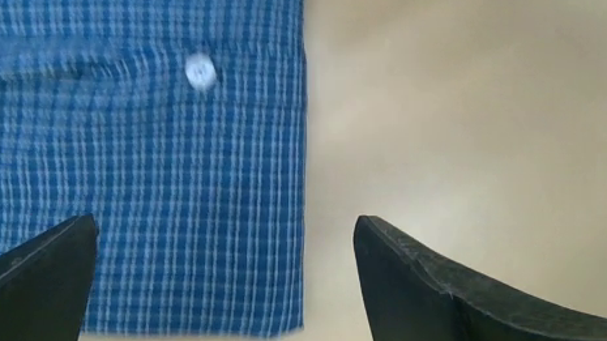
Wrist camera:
Which side edge, right or left, could the shirt at (63, 32) reach only after the longer sideways trip?
Answer:
right
For someone looking through this camera's viewfinder, is the pale button at (202, 77) on their right or left?
Answer:
left
